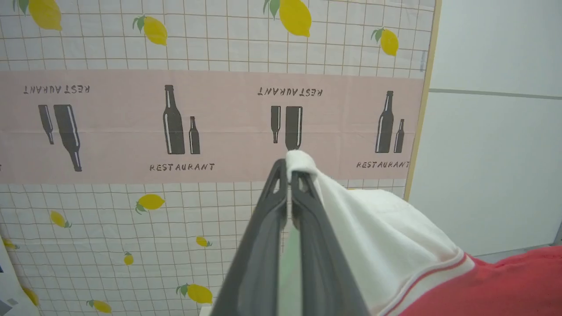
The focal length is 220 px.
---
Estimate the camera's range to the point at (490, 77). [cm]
81.3cm
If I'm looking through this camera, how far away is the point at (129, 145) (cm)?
57.1cm
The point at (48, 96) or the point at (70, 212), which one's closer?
the point at (48, 96)
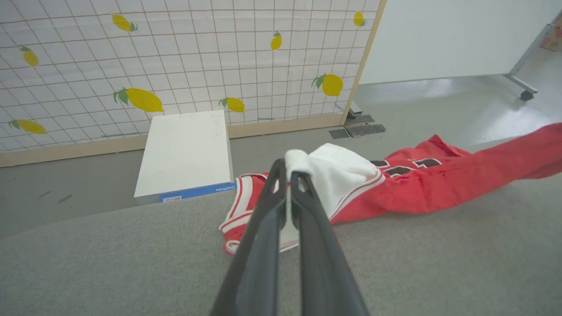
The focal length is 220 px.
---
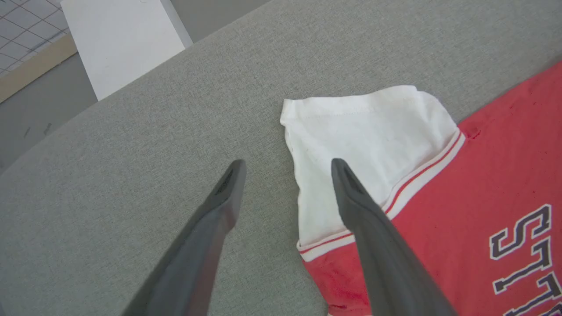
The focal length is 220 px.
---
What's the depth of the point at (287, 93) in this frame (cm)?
20.2cm
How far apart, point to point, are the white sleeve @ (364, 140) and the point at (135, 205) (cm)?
21.8cm
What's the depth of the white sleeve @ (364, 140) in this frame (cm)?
18.1cm
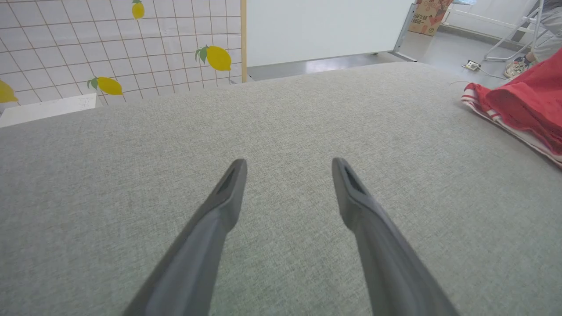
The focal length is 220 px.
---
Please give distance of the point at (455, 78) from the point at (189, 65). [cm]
73.2cm
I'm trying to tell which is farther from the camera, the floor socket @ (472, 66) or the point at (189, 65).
the floor socket @ (472, 66)
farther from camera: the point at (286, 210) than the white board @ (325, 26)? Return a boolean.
false
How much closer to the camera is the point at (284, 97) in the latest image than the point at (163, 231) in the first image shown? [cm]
36.7cm
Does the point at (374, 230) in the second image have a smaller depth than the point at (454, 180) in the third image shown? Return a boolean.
false
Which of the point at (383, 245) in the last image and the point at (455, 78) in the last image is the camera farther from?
the point at (455, 78) in the last image
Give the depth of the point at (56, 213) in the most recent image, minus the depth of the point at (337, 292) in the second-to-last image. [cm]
-4.2cm
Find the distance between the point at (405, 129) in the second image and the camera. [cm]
93.0cm
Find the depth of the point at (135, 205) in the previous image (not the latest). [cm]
20.0cm
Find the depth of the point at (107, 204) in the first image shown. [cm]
60.4cm
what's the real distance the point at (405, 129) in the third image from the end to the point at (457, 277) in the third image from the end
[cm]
84.2cm
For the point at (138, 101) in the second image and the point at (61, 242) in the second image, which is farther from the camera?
the point at (138, 101) in the second image
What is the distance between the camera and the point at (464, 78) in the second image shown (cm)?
127.0cm
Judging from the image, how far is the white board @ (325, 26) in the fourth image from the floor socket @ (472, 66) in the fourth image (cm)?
137.2cm
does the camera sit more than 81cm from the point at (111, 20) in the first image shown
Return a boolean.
false
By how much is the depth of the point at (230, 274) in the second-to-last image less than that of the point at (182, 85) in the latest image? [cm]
55.9cm
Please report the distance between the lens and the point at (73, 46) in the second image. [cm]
48.0cm
